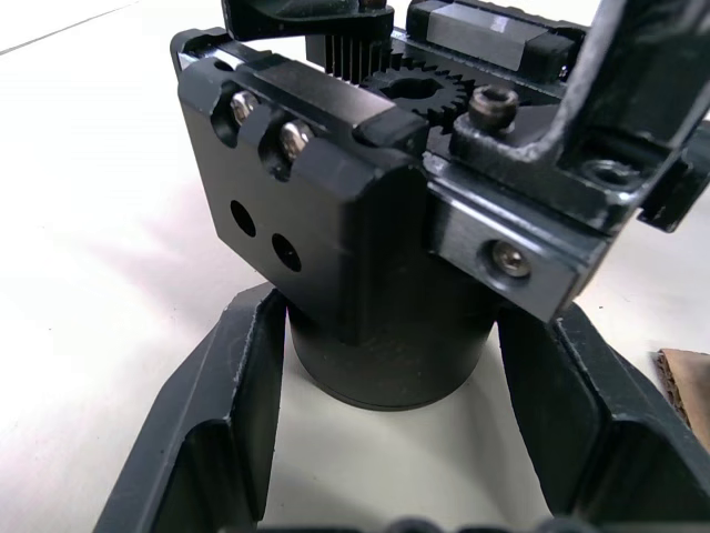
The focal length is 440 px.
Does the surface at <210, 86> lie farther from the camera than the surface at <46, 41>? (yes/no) No.
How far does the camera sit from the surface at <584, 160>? 53 mm.
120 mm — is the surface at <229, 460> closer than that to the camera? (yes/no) Yes.
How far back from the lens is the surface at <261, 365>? 67 mm.
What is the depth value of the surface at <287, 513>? 79 mm.
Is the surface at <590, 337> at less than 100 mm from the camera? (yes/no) Yes.
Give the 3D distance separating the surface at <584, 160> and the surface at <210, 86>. 51 mm.
